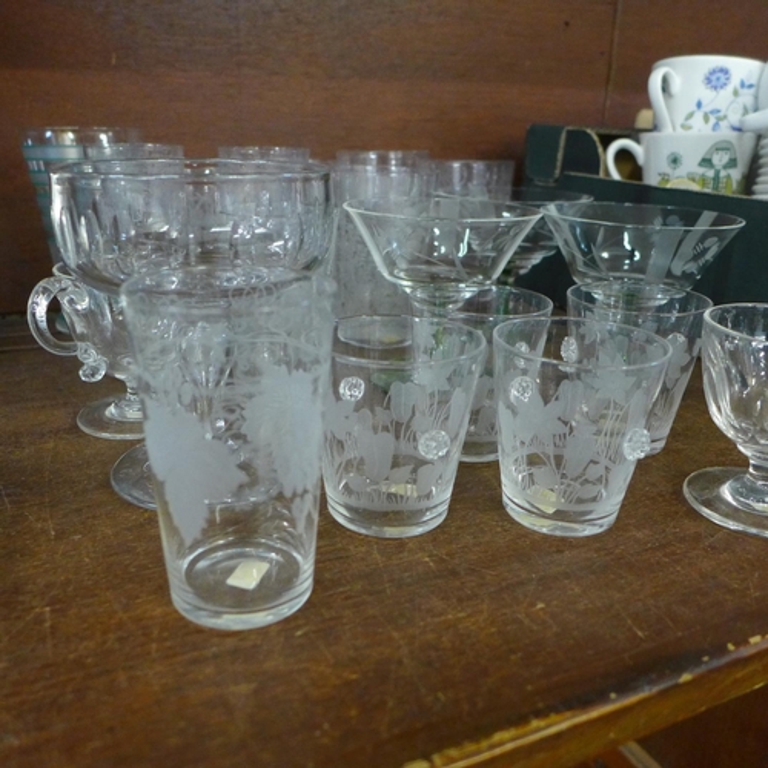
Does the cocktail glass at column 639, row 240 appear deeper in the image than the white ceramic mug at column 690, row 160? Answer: No.
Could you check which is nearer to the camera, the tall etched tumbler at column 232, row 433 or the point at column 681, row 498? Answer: The tall etched tumbler at column 232, row 433.
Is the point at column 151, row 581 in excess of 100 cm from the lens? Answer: No.
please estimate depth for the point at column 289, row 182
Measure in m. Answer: 0.476 m.
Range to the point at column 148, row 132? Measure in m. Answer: 0.718 m.
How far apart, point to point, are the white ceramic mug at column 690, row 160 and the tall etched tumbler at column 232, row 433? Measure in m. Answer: 0.398 m.
